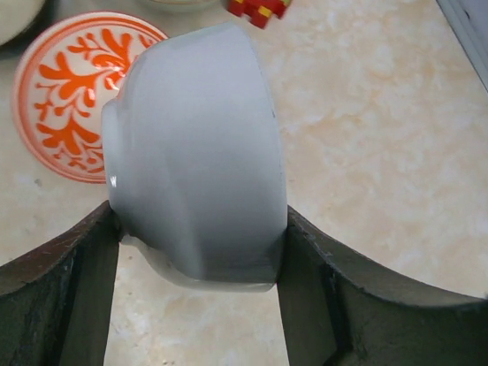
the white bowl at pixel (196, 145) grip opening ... 2.3 inches
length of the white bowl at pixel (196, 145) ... 3.2 inches
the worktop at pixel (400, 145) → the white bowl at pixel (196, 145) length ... 10.5 inches
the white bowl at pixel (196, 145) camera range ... 4.3 inches
